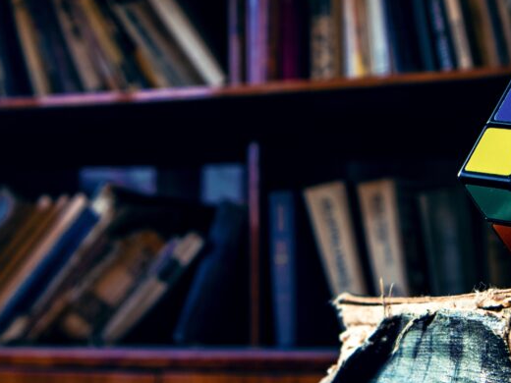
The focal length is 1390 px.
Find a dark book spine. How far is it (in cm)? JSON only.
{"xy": [283, 263], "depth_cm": 175.8}
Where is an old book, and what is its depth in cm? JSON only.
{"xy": [68, 263], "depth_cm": 179.0}
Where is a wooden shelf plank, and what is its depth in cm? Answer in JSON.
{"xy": [151, 97], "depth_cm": 173.2}
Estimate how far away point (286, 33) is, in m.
1.785
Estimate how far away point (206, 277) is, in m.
1.792
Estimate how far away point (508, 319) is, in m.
0.956
